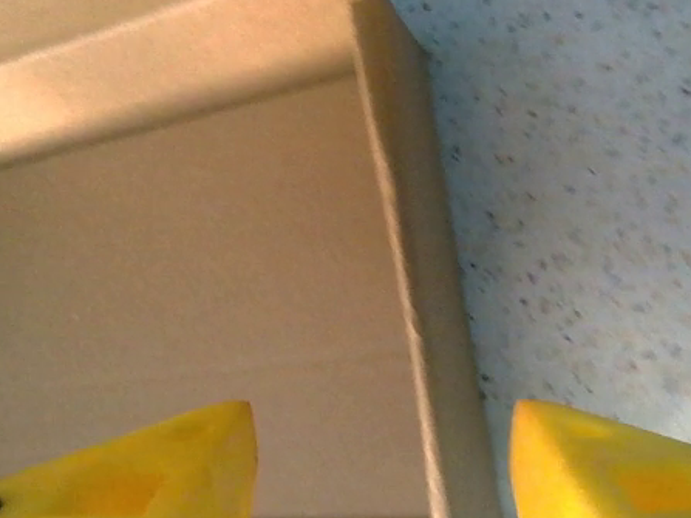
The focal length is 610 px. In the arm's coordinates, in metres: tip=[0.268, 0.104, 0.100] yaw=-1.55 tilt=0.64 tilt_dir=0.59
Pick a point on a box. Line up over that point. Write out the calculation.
Box: pixel (163, 197)
Where the gripper would land: (498, 345)
Offset right in the picture ≈ -0.114 m
Offset up in the picture ≈ 0.048 m
Picture right, in the arm's axes = (cos(yaw), sin(yaw)) = (cos(-1.55), sin(-1.55)) = (0.021, -1.000)
Picture up, in the arm's axes = (-sin(yaw), cos(yaw)) = (1.000, 0.021)
Move = offset right × picture right + offset up × picture up = -0.114 × (0.021, -1.000) + 0.048 × (1.000, 0.021) = (0.046, 0.115) m
New position = tip + move = (0.268, 0.104) + (0.046, 0.115) = (0.314, 0.219) m
Distance to move = √(0.046² + 0.115²) = 0.124 m
Lined up to begin with (within 0.02 m)? 0.124 ≥ 0.02, so no
